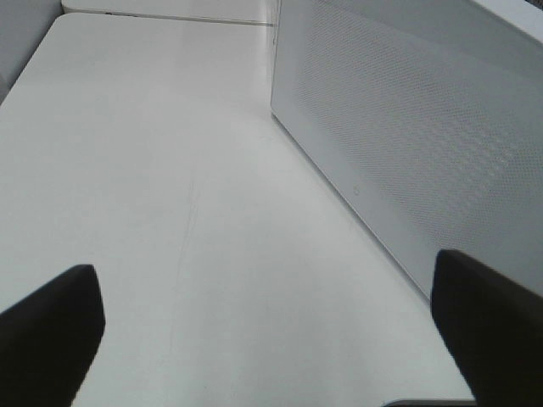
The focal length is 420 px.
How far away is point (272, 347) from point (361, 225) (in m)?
0.162

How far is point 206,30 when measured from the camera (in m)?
0.676

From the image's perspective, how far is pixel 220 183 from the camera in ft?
1.548

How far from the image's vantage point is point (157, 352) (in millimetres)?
349

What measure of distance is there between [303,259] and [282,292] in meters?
0.042

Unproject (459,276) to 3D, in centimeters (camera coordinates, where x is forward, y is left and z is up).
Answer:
(10.7, -4.8, -2.3)

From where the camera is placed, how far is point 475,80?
27.2cm

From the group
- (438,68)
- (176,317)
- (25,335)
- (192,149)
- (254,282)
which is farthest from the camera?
(192,149)

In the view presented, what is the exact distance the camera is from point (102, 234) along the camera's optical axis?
41.8 cm

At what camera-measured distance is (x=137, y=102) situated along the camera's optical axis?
1.809 ft

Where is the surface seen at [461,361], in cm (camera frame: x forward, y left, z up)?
(10.9, -4.9, -4.6)

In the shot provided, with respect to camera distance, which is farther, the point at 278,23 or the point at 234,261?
the point at 278,23

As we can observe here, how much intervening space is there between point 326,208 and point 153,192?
0.189 m

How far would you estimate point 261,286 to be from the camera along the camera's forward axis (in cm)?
39.4

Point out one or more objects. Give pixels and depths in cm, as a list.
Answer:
- smooth white table [170, 170]: 47.9 cm
- perforated white panel [424, 144]: 33.0 cm

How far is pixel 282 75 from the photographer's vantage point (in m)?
0.488

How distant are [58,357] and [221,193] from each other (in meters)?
0.365

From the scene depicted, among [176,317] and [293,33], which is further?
[293,33]
